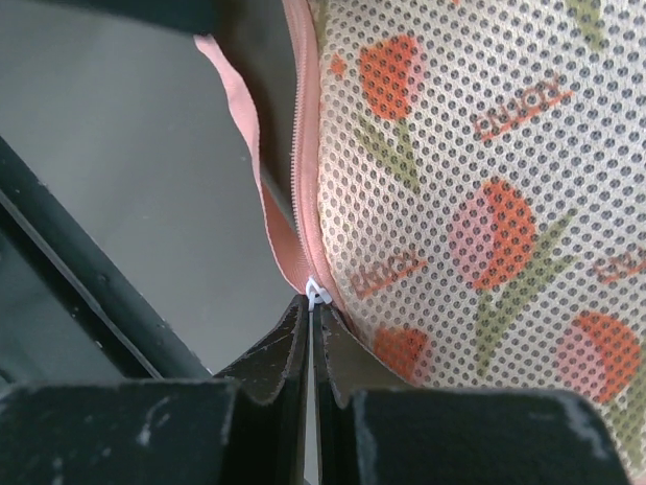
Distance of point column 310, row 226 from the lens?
0.127m
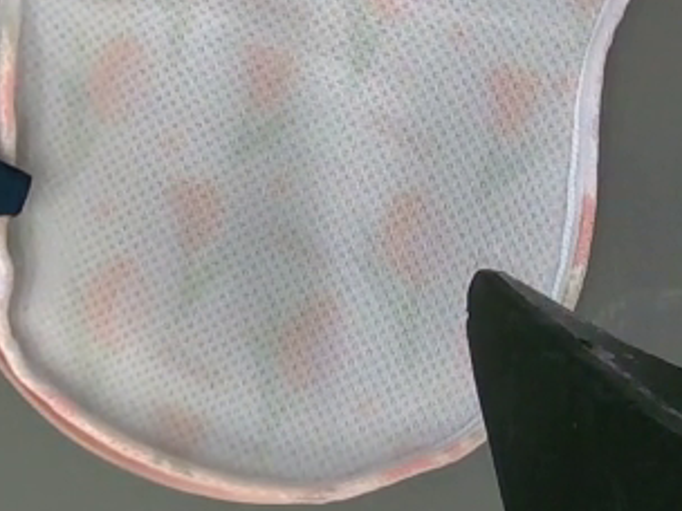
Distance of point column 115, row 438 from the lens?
0.285m
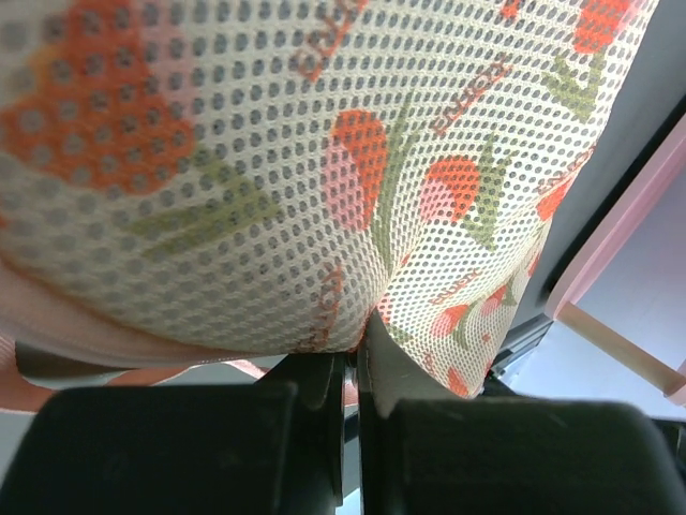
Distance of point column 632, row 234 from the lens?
0.665m
